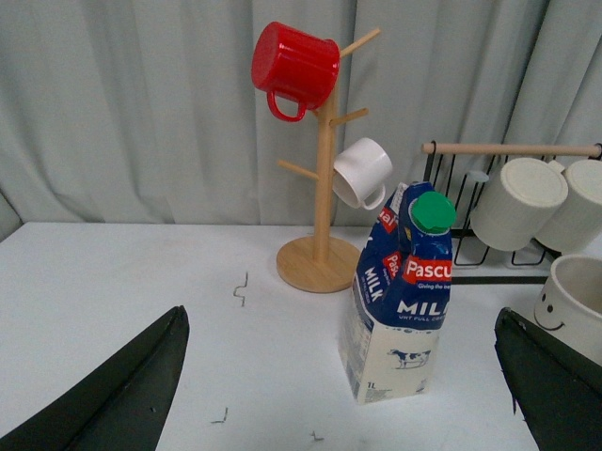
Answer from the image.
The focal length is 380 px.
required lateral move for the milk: right
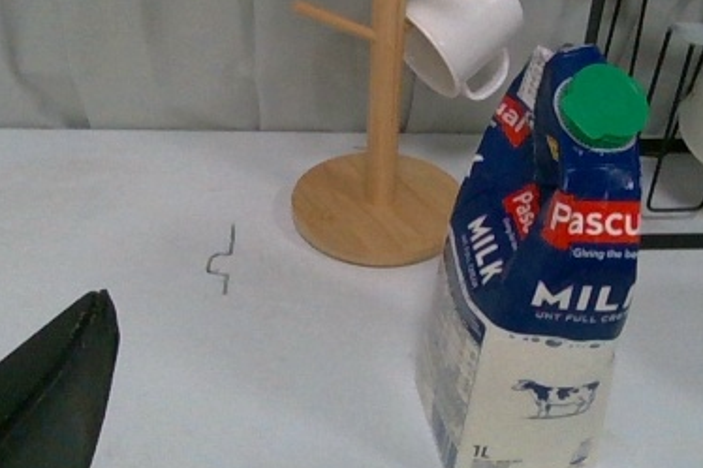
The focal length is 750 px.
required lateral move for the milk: right
